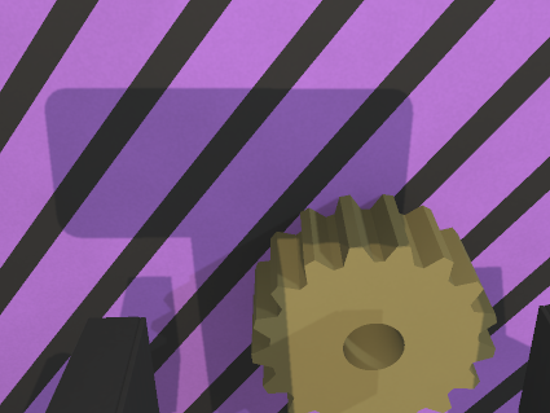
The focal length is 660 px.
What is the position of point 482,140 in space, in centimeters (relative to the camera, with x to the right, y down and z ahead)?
(4.3, -1.4, 13.4)

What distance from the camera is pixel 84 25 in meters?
0.121

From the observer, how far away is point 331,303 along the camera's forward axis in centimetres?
13.0

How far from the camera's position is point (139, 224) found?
0.144 m

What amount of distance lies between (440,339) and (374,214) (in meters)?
0.029

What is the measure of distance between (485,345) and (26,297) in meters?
0.102

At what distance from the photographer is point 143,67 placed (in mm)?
126

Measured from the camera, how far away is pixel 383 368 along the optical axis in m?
0.139

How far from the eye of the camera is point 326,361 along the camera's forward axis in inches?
5.44

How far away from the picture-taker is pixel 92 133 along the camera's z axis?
13.3 cm

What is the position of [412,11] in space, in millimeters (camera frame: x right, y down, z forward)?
(26, -36, 120)

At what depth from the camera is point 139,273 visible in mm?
151

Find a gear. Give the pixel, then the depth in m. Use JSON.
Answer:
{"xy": [364, 290], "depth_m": 0.129}
